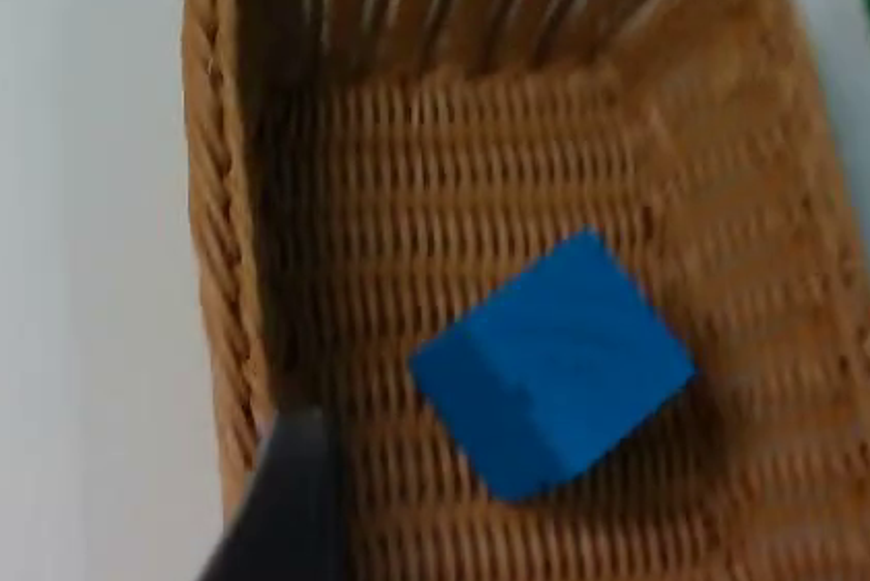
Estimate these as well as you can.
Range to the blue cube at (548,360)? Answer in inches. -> Its depth is about 13.6in.
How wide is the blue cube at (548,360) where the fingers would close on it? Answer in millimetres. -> Looks like 71mm.
